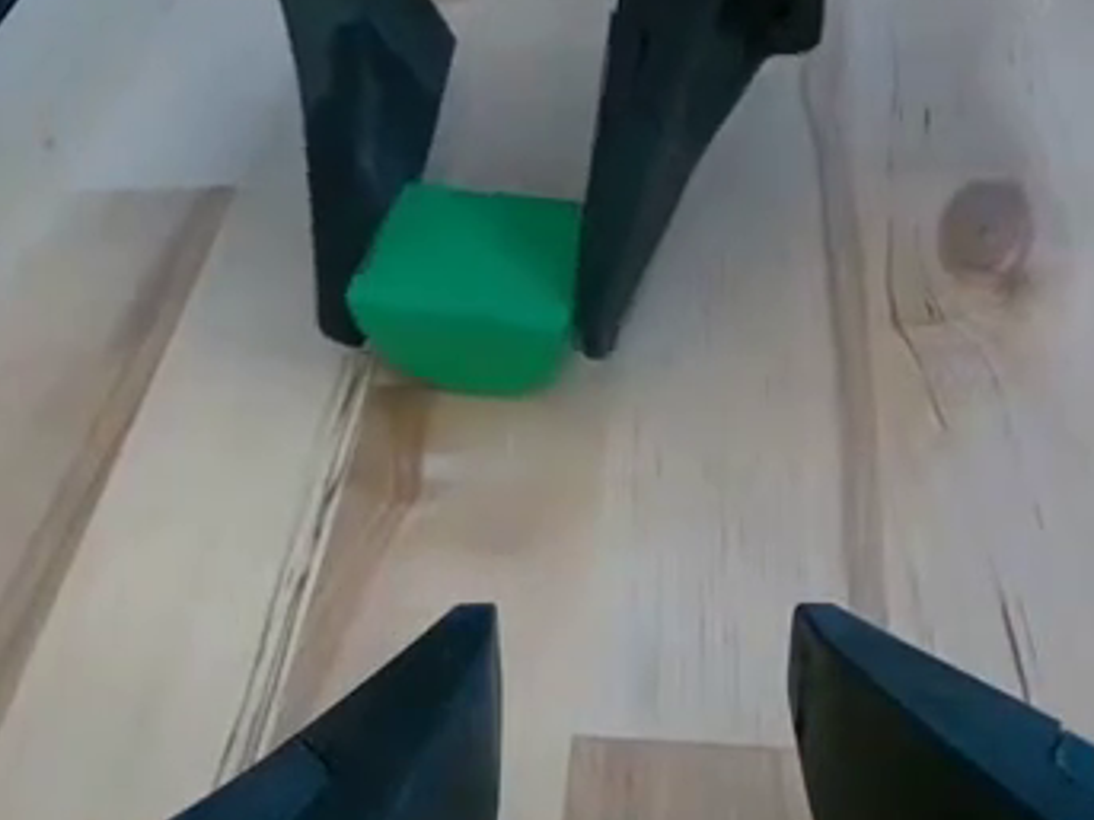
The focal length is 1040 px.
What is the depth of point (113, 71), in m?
0.261
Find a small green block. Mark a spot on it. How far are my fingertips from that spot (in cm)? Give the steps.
Where the fingertips would meet: at (662, 648), depth ≈ 10.9 cm
Small green block: at (460, 295), depth ≈ 16.9 cm
Forward = object depth - fingertip depth = 16.9 - 10.9 = 6.0 cm
Right of the fingertips ≈ -2.7 cm
Down from the fingertips ≈ -4.7 cm
Distance = sqrt(forward^2 + right^2 + down^2) = sqrt(6.0^2 + (-2.7)^2 + (-4.7)^2) = 8.1 cm
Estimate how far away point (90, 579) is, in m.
0.171
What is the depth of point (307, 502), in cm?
17.5
